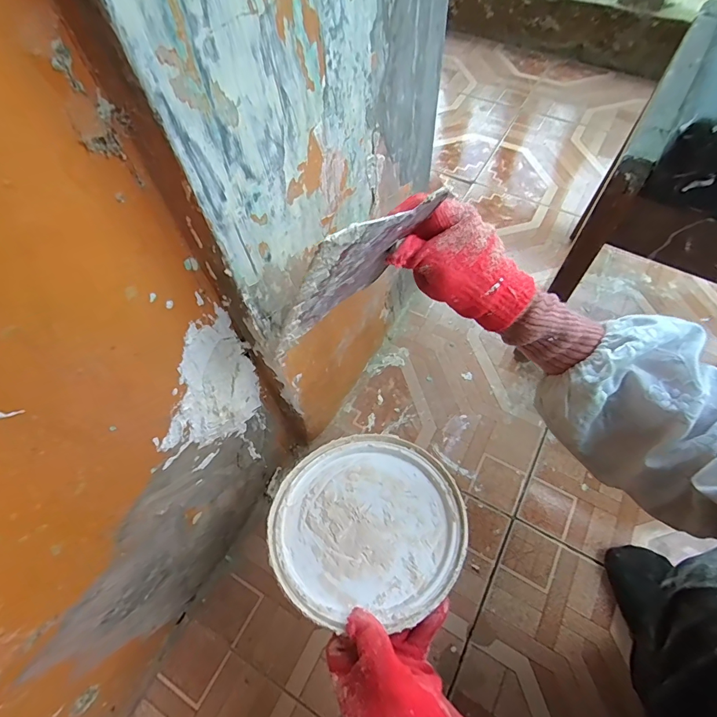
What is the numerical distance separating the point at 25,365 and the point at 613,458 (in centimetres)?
41.4

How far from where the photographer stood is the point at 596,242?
420mm

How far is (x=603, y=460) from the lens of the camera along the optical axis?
0.35 metres

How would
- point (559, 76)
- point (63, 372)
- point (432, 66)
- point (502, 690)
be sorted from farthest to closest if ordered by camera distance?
point (559, 76)
point (502, 690)
point (432, 66)
point (63, 372)

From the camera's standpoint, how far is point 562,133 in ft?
3.11

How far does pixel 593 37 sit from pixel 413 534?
1.30 m

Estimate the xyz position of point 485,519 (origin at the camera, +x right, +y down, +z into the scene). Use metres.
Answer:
(0.168, 0.213, 0.541)

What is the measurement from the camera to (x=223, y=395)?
362 mm

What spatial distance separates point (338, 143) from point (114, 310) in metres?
0.19

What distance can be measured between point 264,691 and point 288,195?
52.3cm

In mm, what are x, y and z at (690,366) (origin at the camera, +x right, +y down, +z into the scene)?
(242, 6, 298)

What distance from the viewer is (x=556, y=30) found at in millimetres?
1072

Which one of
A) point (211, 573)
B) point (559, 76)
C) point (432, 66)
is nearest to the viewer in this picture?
point (432, 66)

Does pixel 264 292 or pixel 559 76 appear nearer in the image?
pixel 264 292

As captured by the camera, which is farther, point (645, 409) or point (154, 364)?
point (645, 409)

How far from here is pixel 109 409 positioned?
25.9cm

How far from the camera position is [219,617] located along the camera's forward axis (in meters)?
0.50

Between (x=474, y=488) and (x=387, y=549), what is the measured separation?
0.793ft

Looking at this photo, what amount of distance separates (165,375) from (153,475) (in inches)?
3.55

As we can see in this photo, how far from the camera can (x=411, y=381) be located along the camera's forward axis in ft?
2.12

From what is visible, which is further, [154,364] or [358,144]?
[358,144]

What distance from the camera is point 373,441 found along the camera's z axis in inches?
17.16

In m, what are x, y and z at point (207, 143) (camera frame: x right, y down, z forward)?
(-0.074, -0.105, 0.200)
